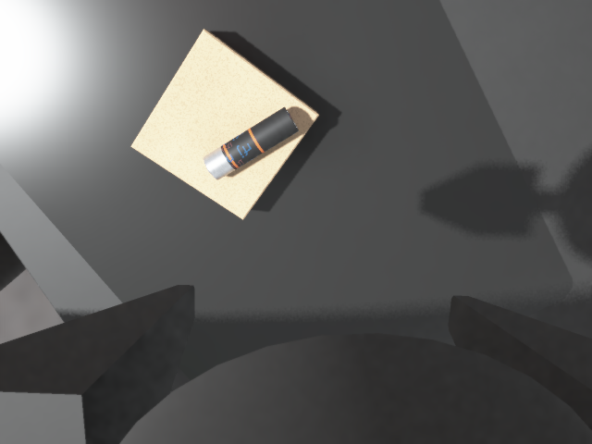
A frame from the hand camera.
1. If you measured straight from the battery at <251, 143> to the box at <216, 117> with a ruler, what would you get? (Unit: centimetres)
approximately 2.6 centimetres
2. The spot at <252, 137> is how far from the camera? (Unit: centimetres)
approximately 23.7 centimetres
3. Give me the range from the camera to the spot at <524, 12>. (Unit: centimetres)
approximately 25.6 centimetres
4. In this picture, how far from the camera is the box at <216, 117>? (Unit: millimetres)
approximately 246 millimetres
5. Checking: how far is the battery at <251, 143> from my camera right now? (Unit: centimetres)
approximately 23.7 centimetres
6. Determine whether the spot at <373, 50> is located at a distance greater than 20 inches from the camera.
no
